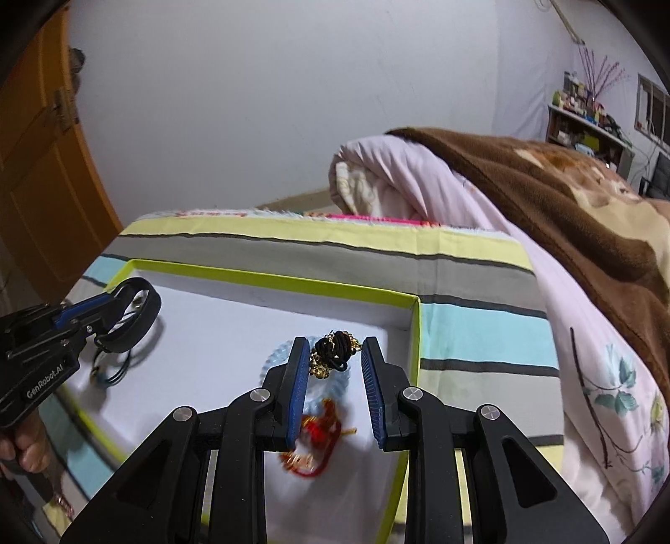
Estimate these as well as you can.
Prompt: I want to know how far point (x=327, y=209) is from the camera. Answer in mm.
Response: 1264

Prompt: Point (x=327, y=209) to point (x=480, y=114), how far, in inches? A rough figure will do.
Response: 43

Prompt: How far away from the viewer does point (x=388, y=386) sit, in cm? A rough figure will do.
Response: 8

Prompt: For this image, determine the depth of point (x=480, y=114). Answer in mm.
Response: 1087

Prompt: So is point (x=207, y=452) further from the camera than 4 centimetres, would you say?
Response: Yes.

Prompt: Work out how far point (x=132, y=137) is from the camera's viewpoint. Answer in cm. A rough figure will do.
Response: 75

